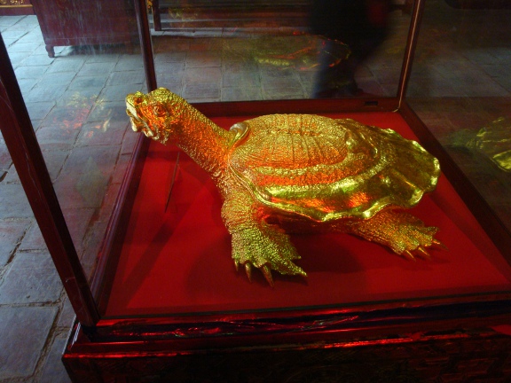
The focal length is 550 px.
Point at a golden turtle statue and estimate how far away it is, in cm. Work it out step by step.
Position in the image: (299, 178)
Endpoints: (134, 128), (435, 229)
Apparent size = √((435 - 134)² + (229 - 128)²) = 317 px
True size ≈ 66.0 cm
Distance = focal length · true size / apparent size = 550 · 66.0 / 317 = 114.5 cm
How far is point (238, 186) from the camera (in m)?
1.179
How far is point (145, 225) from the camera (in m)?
1.238
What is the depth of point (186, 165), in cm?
143.1
